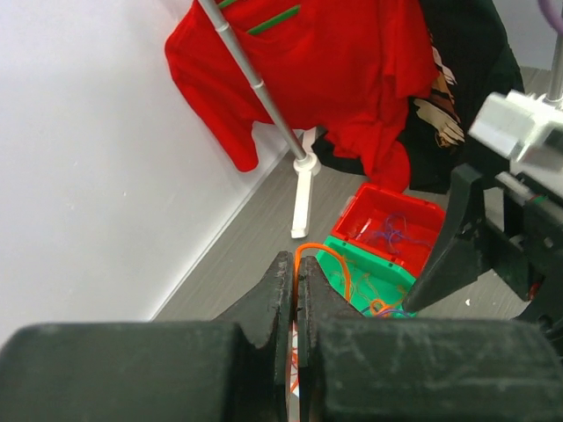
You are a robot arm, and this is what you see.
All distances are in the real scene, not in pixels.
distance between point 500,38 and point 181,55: 48.0 cm
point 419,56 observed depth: 59.5 cm
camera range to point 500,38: 40.8 cm
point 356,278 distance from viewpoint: 67.4 cm
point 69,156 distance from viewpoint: 61.6 cm
